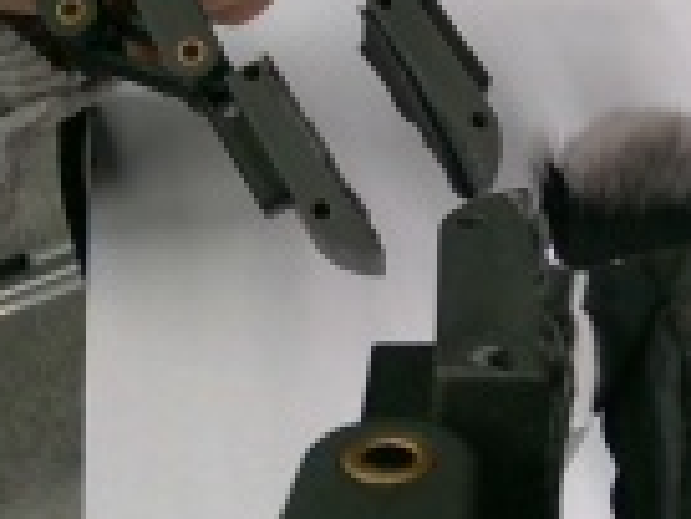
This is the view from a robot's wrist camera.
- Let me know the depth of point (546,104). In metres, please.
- Looks like 0.324 metres.
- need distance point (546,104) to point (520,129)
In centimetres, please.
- approx 1.2 centimetres
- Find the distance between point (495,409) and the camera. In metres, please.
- Approximately 0.077 metres.
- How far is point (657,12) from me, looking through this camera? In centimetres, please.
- It's 33.1 centimetres away.
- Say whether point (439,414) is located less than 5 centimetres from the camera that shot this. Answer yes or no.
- no
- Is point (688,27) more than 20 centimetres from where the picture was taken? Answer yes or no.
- yes
